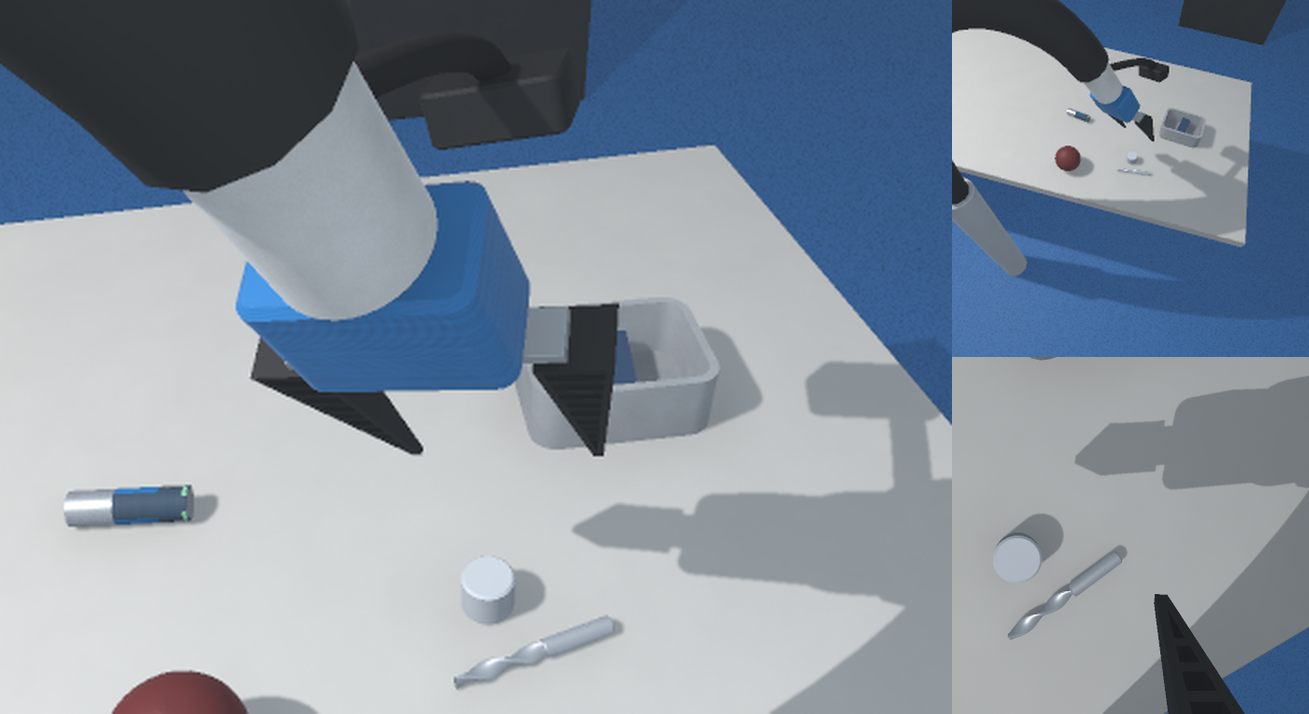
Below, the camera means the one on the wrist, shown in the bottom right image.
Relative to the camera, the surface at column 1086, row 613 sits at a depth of 10.8 inches.
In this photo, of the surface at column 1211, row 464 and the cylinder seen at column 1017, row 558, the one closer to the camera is the cylinder seen at column 1017, row 558.
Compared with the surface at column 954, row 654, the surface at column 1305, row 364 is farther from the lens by 2.1 inches.
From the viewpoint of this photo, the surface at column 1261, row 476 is 11.9 inches away.
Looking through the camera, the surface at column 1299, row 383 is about 12.0 inches away.
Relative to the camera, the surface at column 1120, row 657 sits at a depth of 11.2 inches.
